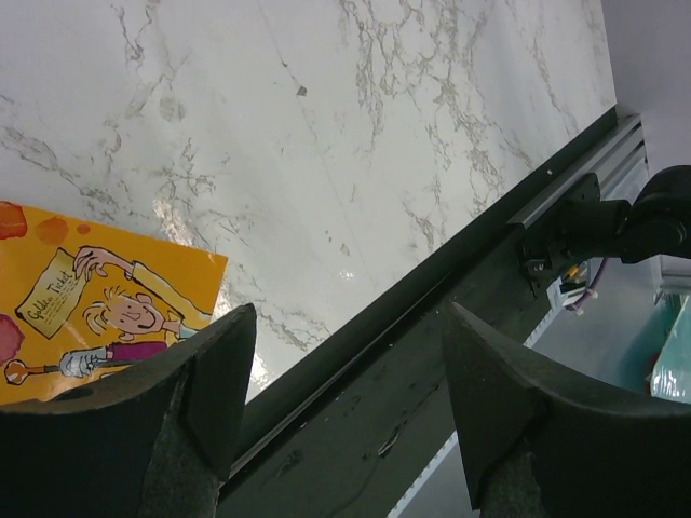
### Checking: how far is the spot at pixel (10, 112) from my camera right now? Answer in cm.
Around 18.1 centimeters

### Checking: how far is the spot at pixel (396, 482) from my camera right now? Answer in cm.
Around 33.0 centimeters

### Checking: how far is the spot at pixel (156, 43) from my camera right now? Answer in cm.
Around 21.6 centimeters

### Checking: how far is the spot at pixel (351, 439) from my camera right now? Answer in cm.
Around 30.4 centimeters

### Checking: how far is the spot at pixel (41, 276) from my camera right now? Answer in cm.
Around 17.0 centimeters

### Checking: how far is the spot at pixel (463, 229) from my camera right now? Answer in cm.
Around 39.0 centimeters

